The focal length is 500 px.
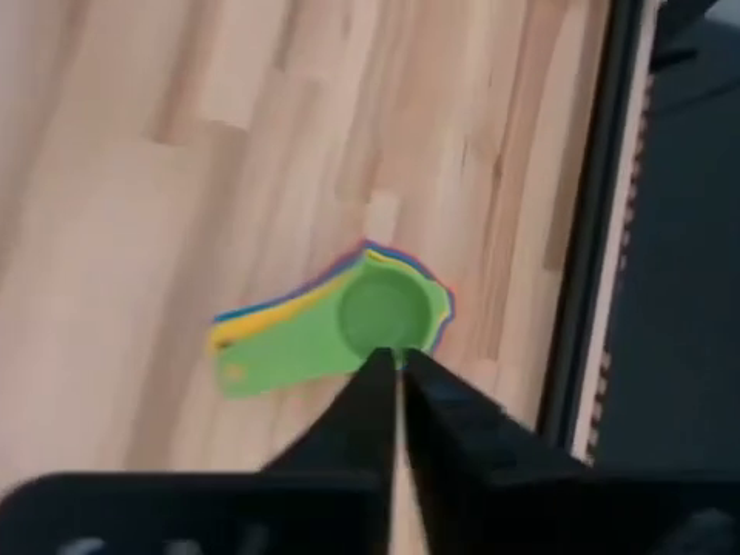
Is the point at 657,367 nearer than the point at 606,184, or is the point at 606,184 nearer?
the point at 606,184

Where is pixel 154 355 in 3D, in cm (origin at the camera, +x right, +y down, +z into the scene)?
(-14.5, 5.2, 33.0)

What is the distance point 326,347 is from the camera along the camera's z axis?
277mm

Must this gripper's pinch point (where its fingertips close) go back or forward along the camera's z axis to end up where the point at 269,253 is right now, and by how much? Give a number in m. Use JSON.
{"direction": "forward", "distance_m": 0.240}

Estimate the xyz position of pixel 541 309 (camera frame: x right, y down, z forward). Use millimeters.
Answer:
(127, 24, 374)

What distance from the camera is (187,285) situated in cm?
33.9

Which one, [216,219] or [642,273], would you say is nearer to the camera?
[216,219]

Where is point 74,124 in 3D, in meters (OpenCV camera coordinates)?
(-0.205, -0.107, 0.340)

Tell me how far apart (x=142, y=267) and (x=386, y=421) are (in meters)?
0.308

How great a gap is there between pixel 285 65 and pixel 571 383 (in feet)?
1.010

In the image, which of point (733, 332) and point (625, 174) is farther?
point (733, 332)

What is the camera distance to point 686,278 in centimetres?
131.5

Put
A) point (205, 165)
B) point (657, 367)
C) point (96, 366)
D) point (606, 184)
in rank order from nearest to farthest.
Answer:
point (96, 366), point (205, 165), point (606, 184), point (657, 367)

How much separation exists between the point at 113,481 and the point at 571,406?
362mm

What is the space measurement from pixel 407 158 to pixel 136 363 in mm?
238

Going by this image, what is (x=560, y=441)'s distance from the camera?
13.73 inches

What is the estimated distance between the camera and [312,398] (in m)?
0.343

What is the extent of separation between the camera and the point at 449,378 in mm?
89

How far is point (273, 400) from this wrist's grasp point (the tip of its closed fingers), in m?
0.249

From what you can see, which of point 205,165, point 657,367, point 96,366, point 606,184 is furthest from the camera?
point 657,367

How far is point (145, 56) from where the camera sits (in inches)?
13.87

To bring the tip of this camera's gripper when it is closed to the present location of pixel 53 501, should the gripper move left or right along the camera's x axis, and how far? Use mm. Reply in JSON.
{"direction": "left", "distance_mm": 29}

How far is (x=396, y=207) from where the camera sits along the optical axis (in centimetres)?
36.7

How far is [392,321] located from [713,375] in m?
1.345

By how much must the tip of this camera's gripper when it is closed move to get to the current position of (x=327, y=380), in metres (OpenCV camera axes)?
(-0.037, 0.052, 0.236)

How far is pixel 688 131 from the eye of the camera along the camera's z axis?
53.78 inches

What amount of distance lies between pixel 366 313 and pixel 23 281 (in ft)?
0.757
